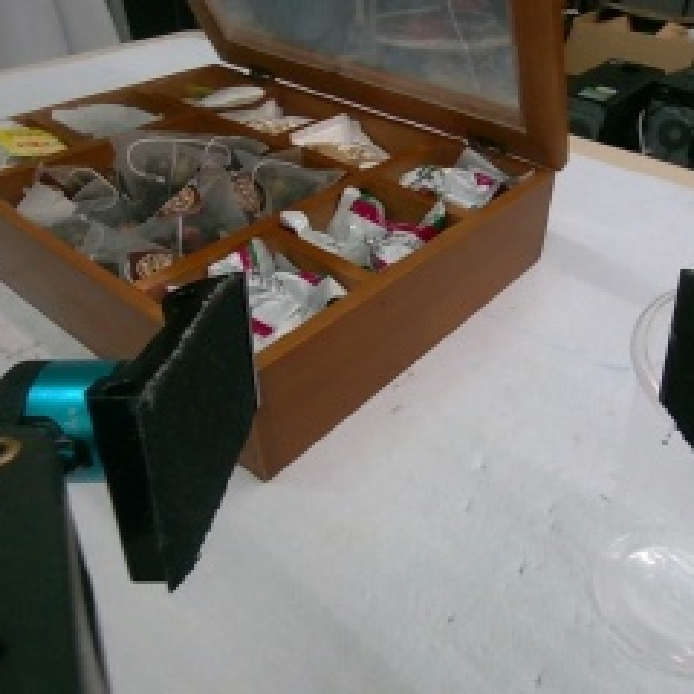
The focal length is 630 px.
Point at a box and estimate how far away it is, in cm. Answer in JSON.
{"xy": [371, 67], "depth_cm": 33.9}
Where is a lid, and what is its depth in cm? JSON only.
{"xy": [449, 65], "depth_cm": 30.0}
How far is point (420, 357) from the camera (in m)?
0.274
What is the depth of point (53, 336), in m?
0.279
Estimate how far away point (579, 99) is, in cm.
151.1
